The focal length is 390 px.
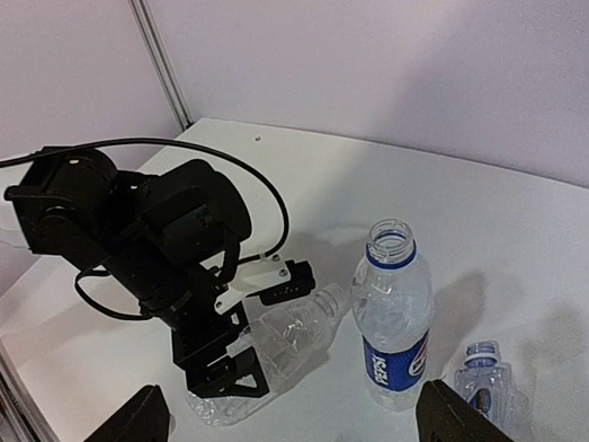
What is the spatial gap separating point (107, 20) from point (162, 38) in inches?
5.79

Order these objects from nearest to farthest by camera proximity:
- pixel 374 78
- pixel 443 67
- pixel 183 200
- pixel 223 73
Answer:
pixel 183 200 < pixel 443 67 < pixel 374 78 < pixel 223 73

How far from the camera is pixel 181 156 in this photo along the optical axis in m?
0.827

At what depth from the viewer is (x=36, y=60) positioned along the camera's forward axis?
61.6cm

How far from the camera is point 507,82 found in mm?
477

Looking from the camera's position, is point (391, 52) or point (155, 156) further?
point (155, 156)

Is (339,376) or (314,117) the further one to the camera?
(314,117)

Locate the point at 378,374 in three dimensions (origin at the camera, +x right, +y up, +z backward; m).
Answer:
(0.068, -0.123, -0.287)

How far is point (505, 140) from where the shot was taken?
0.543 meters

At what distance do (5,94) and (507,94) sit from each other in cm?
89.6

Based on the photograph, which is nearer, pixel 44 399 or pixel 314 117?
pixel 44 399

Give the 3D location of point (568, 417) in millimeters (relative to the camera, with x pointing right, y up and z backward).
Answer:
(275, -199, -284)

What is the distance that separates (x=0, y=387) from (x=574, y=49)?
3.225 ft

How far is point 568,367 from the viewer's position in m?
0.320

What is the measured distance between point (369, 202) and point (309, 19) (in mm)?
325

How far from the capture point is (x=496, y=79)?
48.5 centimetres

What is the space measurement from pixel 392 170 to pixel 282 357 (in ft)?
1.186

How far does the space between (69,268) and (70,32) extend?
499mm

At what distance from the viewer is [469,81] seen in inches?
20.26

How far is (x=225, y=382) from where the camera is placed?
306 millimetres

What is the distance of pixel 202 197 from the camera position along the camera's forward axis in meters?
0.259

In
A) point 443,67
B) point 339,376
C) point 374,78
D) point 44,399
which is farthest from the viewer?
point 374,78

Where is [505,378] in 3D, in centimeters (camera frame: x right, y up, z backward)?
(21.7, -16.3, -33.3)
